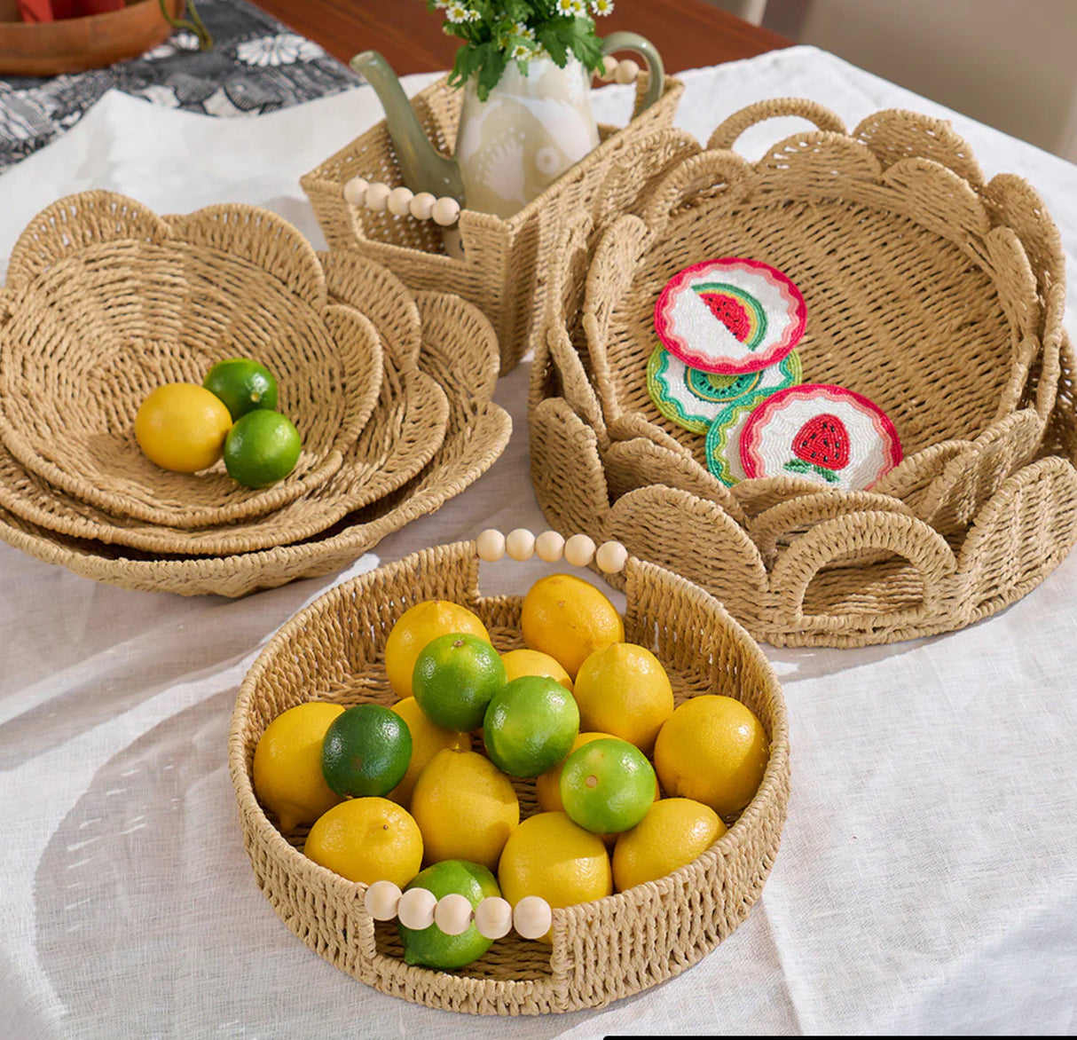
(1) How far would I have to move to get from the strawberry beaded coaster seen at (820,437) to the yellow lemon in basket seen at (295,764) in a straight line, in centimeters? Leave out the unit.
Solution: 42.4
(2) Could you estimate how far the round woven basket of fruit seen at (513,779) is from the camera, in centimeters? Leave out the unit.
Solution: 94.5
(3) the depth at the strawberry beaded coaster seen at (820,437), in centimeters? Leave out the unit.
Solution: 110.8
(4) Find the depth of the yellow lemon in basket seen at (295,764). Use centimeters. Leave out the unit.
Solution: 89.3
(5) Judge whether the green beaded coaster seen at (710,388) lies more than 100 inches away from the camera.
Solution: No.
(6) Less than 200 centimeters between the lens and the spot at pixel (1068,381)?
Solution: Yes.
